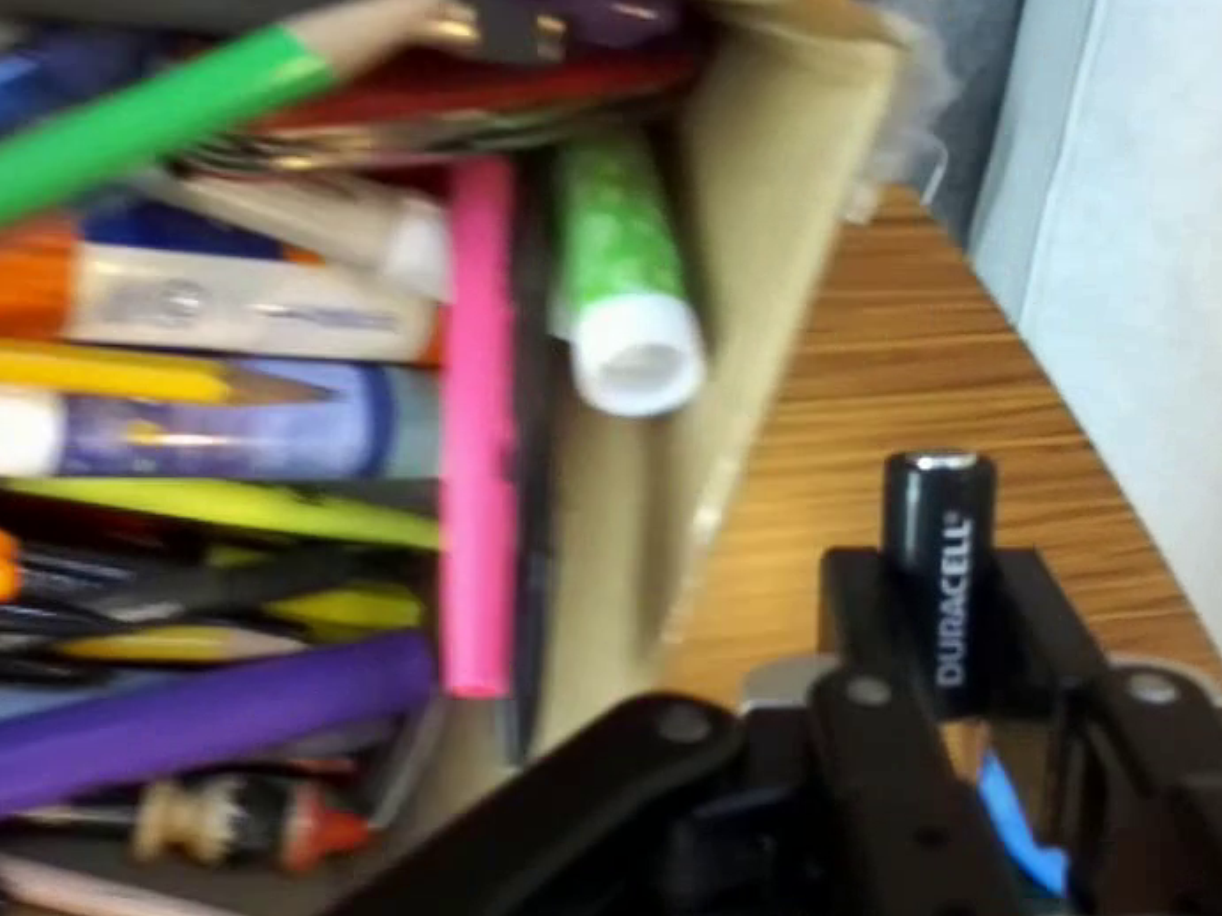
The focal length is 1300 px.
Input: width of the green tube seen at [621, 250] in cm? No need to be exact. Reply in plain English.
Output: The real width of the green tube seen at [621, 250] is roughly 2 cm.
Input: Calculate the distance from the battery seen at [939, 513] to the purple pen seen at [94, 754]. Give it in cm. No need to be exact. Reply in plain English.
Output: The actual distance between the battery seen at [939, 513] and the purple pen seen at [94, 754] is close to 16 cm.
Input: Nearer to camera: the pink pen seen at [480, 435], or the battery seen at [939, 513]? Reply in plain English.
Output: Of the two, the pink pen seen at [480, 435] and the battery seen at [939, 513], the one nearest the camera is the battery.
Input: Give an estimate of the overall length of the green tube seen at [621, 250]. Give it in cm. No need to be exact. Reply in plain English.
Output: A ruler laid along the green tube seen at [621, 250] would read about 5 cm.
